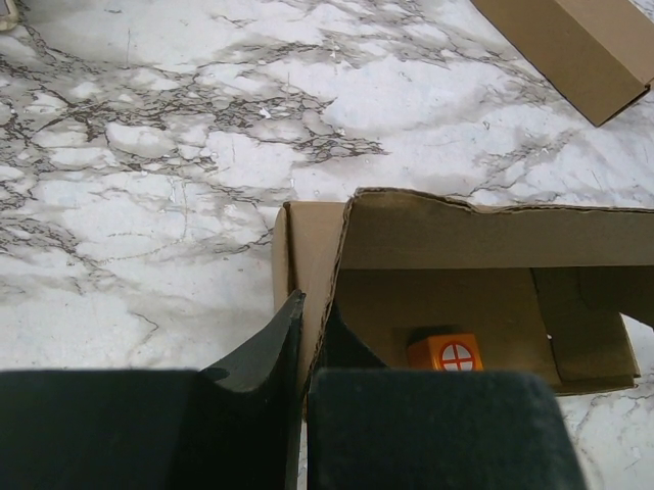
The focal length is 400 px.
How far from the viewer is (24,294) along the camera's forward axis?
19.8 centimetres

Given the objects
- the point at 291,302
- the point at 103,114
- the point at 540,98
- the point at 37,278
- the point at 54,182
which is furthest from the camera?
the point at 540,98

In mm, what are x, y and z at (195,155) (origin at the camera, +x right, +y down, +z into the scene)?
(-85, -60, 252)

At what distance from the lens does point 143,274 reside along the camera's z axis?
217 millimetres

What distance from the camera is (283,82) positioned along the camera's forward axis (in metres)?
0.29

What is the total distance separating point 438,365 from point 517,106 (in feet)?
0.87

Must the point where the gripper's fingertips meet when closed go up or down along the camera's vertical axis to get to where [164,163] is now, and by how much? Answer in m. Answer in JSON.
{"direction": "up", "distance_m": 0.071}

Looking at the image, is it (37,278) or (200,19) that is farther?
(200,19)

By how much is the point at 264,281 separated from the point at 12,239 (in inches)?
5.18

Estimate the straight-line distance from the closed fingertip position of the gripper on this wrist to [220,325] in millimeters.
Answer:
89

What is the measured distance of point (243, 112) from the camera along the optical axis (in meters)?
0.27

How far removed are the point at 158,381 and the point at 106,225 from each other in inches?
8.64

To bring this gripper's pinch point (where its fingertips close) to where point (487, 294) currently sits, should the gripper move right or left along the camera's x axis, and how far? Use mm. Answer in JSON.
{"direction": "right", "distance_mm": 110}

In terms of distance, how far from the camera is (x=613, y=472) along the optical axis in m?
0.25

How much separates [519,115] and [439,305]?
0.684 ft

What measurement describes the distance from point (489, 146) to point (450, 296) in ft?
0.48

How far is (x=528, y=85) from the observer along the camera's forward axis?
371 millimetres

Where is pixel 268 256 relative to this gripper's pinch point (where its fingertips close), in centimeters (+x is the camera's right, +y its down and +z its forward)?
(-3.0, -1.5, 9.0)

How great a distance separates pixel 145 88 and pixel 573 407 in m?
0.35

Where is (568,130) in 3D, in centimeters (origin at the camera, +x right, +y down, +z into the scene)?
(21.7, -11.0, 36.1)

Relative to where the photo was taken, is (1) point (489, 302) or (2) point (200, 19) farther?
(2) point (200, 19)

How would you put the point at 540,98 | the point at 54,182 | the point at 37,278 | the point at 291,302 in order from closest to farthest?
the point at 291,302, the point at 37,278, the point at 54,182, the point at 540,98

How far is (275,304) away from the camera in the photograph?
0.728ft

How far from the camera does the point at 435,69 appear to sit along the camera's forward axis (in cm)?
34.4

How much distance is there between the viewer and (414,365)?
0.729 feet

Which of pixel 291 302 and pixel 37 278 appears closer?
pixel 291 302

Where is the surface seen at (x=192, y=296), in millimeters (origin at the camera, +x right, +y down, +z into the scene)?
(-76, 25, 219)
